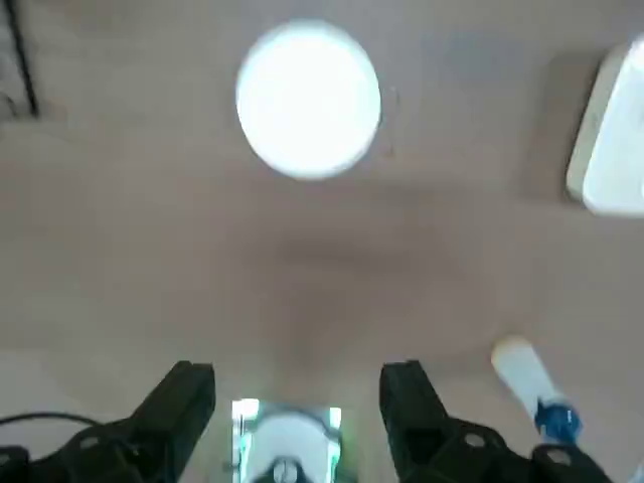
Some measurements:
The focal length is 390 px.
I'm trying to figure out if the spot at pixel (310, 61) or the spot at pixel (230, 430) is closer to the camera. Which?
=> The spot at pixel (310, 61)
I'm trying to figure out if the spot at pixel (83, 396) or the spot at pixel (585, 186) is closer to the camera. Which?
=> The spot at pixel (585, 186)
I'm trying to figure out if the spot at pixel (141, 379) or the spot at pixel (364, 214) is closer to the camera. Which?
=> The spot at pixel (364, 214)
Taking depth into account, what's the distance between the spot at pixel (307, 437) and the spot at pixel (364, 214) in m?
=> 0.403 metres
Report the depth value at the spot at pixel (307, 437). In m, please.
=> 0.675 metres
